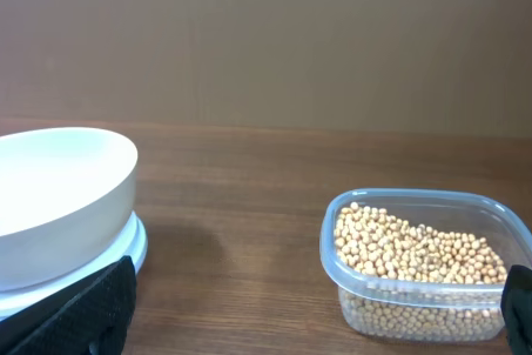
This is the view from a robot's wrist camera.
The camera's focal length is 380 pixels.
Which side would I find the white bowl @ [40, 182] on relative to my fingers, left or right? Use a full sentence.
To grasp the white bowl @ [40, 182], the jaws have to slide left.
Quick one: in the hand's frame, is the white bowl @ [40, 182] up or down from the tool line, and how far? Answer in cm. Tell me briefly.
Move the gripper 11.4 centimeters down.
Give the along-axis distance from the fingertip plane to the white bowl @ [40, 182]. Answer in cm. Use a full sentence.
Along the tool axis, the white bowl @ [40, 182] sits beyond the tool tip by 23.9 centimeters.
